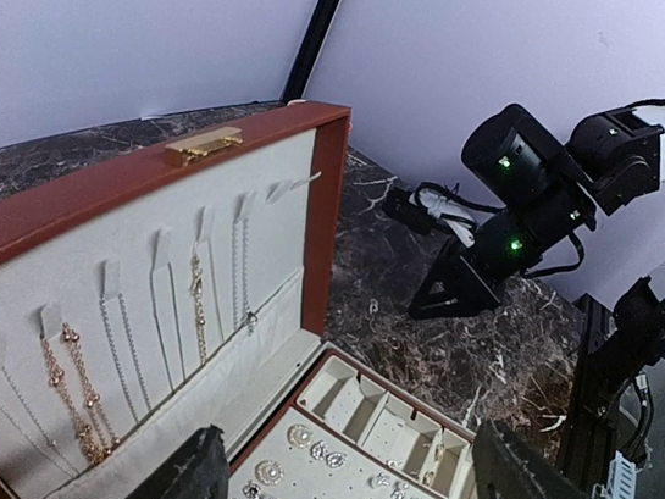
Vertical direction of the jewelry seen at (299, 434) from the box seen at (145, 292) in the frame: down
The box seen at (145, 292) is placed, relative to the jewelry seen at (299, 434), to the left in this shot.
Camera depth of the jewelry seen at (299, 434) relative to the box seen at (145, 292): farther.
